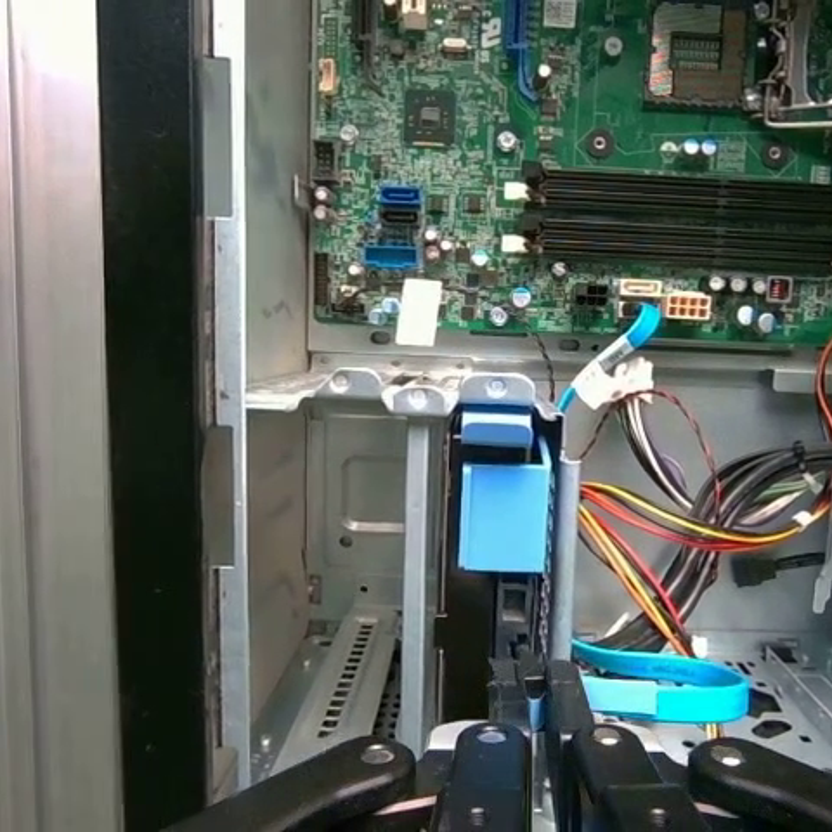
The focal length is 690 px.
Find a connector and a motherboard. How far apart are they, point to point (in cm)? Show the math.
Connector: pixel (683, 304), depth ≈ 29.0 cm
Motherboard: pixel (574, 163), depth ≈ 28.9 cm
Offset across the image ≈ 7.5 cm
Depth offset = 29.0 - 28.9 = 0.1 cm
Distance = √(offset across the image² + depth offset²) = √(7.5² + 0.1²) = 7.5 cm
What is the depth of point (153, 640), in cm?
14.8
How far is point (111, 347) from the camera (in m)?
0.14
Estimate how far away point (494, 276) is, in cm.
29.1
